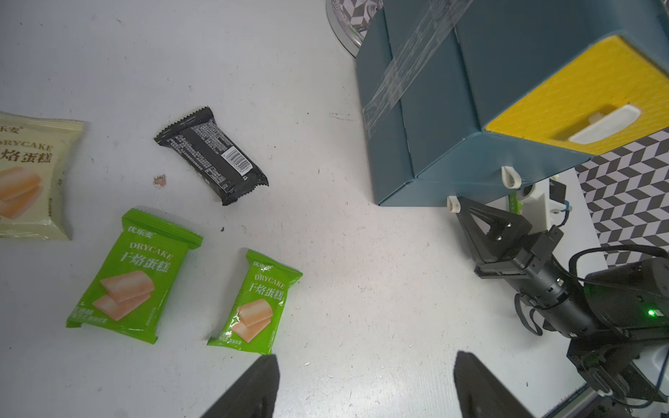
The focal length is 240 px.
[INFO] point (366,354) z-depth (meters): 0.255
[INFO] camera depth of point (293,364) (meters): 0.226
[INFO] depth order point (211,220) vs point (552,302) - farther: point (552,302)
[INFO] point (397,402) or point (481,196) nearer camera: point (397,402)
[INFO] lens-to-point (395,84) distance (meters): 0.259
[INFO] 3D dist point (211,220) to point (366,354) (meters): 0.202
